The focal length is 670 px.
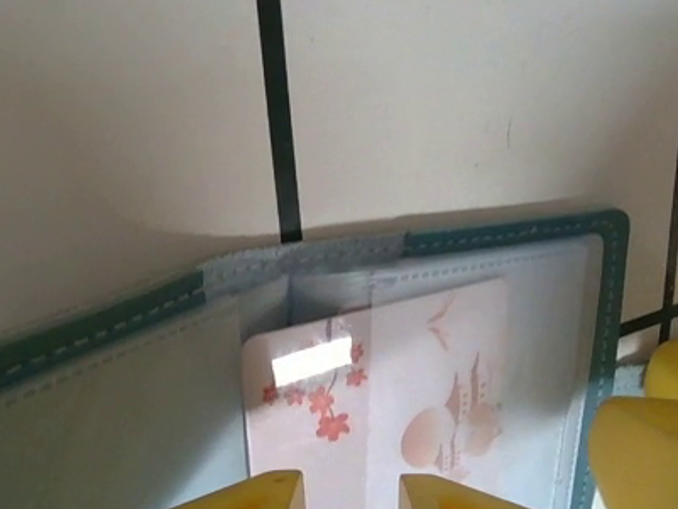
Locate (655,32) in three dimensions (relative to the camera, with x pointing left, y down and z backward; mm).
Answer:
(-67, -47, -142)

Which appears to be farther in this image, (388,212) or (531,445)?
(531,445)

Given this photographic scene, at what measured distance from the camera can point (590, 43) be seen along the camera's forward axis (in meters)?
0.135

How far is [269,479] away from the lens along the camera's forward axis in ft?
0.281

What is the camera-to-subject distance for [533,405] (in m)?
0.150

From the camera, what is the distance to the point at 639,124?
0.482 ft

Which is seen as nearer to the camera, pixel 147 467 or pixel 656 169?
pixel 147 467

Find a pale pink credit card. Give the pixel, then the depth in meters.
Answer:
[396, 393], 0.129 meters

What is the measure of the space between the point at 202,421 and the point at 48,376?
0.026m

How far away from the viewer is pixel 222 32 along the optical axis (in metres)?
0.101

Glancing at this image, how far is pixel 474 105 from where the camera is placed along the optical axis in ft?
0.412

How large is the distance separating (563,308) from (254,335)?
7.3cm

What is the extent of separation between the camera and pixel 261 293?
0.113 meters

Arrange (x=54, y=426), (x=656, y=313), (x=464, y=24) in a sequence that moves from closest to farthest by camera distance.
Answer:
(x=54, y=426) < (x=464, y=24) < (x=656, y=313)

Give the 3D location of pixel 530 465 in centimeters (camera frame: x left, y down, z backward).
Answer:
(-4.4, 4.9, -15.4)

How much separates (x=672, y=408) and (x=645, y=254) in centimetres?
4.7

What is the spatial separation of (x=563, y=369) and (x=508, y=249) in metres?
0.037

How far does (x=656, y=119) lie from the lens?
149mm
